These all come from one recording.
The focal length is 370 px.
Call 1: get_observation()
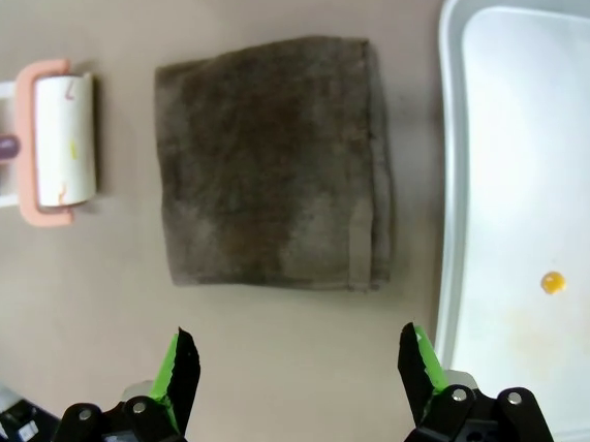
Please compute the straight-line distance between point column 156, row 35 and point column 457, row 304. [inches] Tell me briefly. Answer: Straight line: 11.7 inches.
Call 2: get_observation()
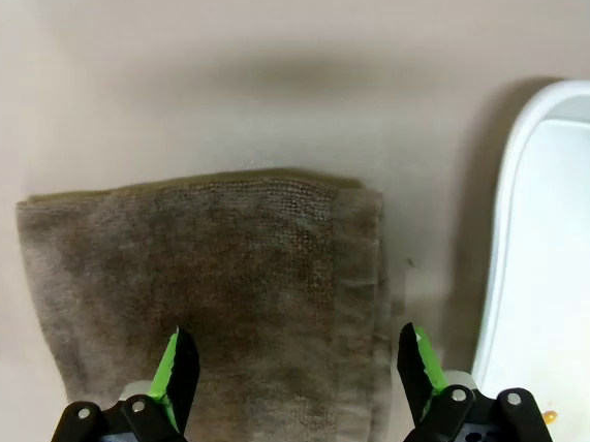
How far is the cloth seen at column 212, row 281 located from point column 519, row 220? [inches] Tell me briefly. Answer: Straight line: 5.2 inches.
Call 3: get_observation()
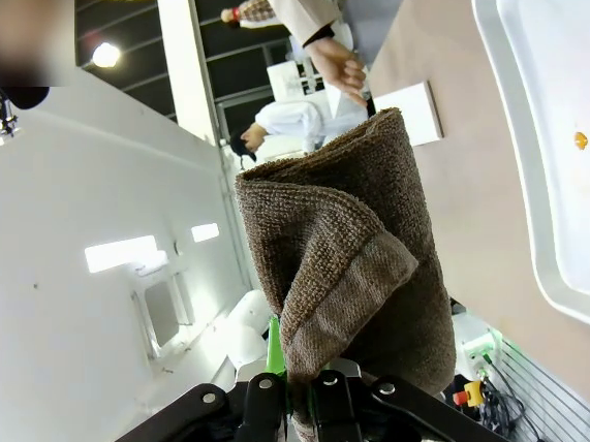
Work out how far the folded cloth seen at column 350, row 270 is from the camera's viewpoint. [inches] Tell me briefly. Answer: It's 4.2 inches away.
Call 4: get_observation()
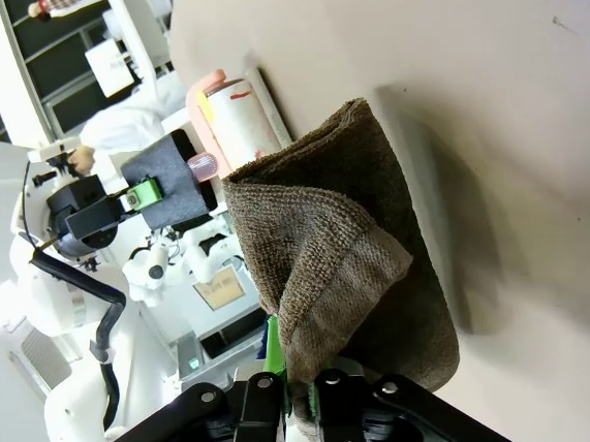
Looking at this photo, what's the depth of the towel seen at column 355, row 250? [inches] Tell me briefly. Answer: Around 4.3 inches.
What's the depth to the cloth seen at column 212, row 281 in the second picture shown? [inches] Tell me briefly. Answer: I'd estimate 5.5 inches.
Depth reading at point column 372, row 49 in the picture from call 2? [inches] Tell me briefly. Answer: Its depth is about 5.1 inches.
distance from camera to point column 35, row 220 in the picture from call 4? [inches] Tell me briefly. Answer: Maybe 15.5 inches.
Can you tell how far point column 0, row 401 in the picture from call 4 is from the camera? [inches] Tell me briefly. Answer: About 62.5 inches from the camera.
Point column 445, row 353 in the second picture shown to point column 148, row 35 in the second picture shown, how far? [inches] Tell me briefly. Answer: Around 7.4 inches, point to point.
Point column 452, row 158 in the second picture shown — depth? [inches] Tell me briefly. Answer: Point column 452, row 158 in the second picture shown sits about 5.5 inches away.
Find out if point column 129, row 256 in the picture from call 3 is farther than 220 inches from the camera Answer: no
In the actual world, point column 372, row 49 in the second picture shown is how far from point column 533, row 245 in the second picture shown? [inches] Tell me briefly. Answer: About 4.3 inches.
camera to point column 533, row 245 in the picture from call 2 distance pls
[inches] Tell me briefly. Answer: The camera is 5.8 inches from point column 533, row 245 in the picture from call 2.
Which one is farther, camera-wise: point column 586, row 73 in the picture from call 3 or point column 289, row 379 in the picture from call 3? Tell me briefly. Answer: My answer is point column 586, row 73 in the picture from call 3.
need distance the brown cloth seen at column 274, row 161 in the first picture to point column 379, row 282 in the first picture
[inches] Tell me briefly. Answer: 4.1 inches
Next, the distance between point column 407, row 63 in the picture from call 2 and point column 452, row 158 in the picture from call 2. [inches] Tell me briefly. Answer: About 1.6 inches apart.
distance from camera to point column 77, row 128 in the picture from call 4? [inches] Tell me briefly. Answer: That's 192.8 inches.
